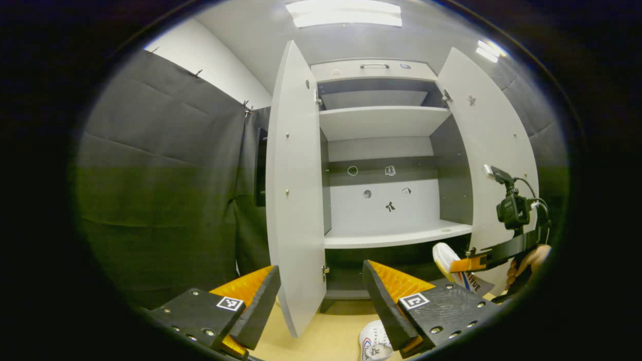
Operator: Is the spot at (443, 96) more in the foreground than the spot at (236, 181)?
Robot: yes
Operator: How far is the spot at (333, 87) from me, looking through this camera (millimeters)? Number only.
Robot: 626
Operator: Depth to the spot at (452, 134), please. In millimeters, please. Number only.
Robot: 447
